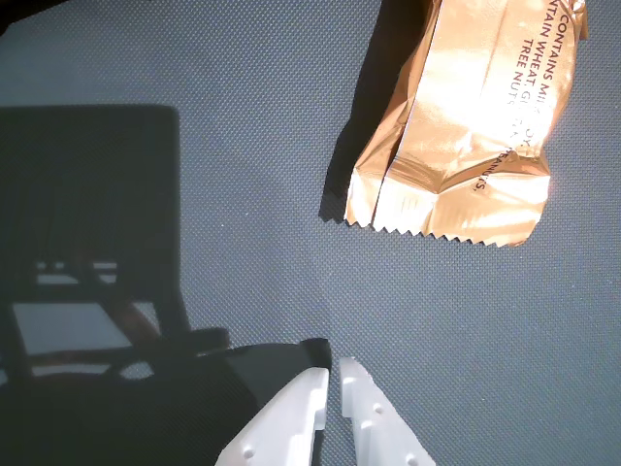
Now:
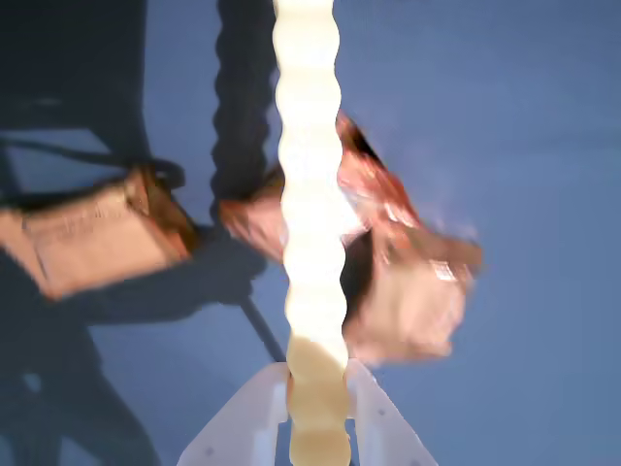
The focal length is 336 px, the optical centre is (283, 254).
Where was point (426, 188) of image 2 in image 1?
out of view
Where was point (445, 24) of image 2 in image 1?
out of view
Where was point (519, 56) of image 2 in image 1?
out of view
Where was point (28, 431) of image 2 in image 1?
out of view
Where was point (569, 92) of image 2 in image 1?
out of view
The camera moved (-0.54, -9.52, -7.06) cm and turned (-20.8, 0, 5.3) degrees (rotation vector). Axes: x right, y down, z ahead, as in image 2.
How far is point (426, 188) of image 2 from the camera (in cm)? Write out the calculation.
Match in image 1: out of view, so can't triangulate
Depth by eye ≈ 11.8 cm
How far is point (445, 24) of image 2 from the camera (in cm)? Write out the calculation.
Match in image 1: out of view, so can't triangulate
Depth by eye ≈ 9.7 cm
